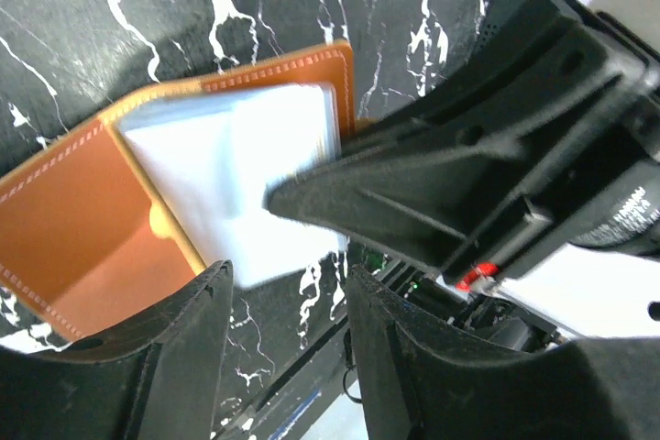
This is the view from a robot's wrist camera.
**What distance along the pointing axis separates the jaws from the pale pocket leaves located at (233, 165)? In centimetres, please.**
2.9 cm

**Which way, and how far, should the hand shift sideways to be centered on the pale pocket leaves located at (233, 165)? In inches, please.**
0.8 in left

